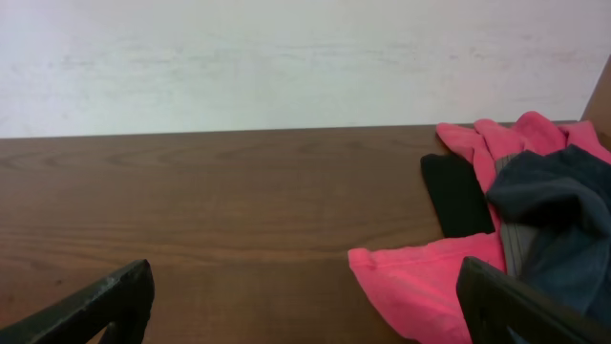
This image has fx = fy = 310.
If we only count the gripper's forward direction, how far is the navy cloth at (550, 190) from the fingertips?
16.4cm
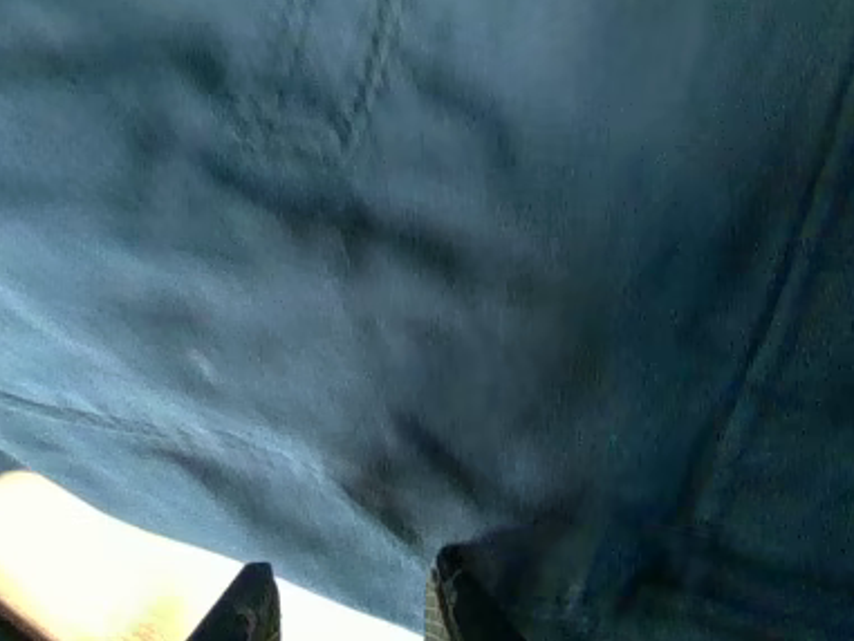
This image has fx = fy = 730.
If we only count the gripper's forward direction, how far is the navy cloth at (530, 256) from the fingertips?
4.6cm
